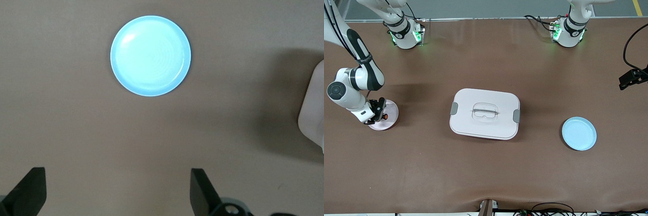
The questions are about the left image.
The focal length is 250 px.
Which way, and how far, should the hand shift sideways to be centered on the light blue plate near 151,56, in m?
About 0.052m right.

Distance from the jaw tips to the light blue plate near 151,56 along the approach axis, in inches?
Roughly 16.7in.

